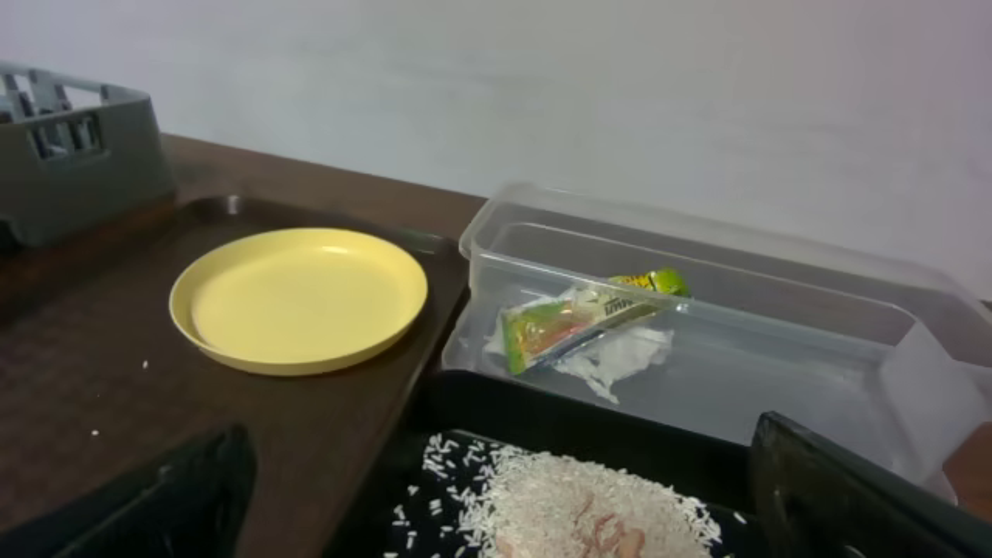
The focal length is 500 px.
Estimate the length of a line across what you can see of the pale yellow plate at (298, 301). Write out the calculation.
True size ≈ 18.0 cm
Opposite edges: (169, 302), (423, 302)
Apparent size = 423 - 169 = 254 px
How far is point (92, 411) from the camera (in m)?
0.29
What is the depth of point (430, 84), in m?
0.57
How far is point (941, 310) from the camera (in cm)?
33.4
